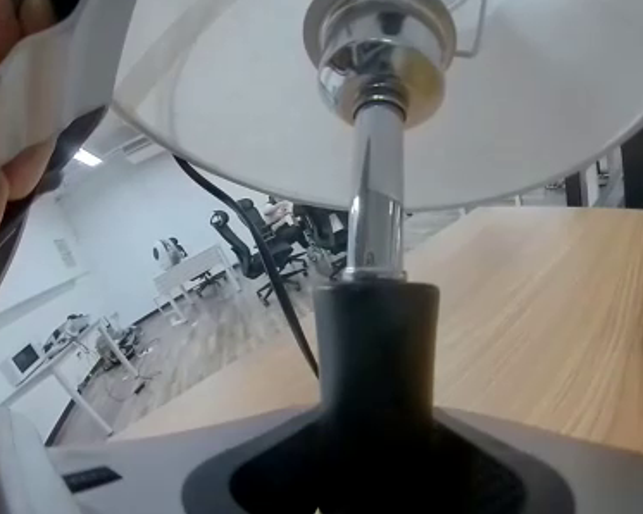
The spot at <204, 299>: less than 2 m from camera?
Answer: Nope
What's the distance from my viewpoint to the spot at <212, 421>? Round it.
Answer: 0.27 m
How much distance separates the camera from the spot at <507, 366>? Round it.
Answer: 0.16 m
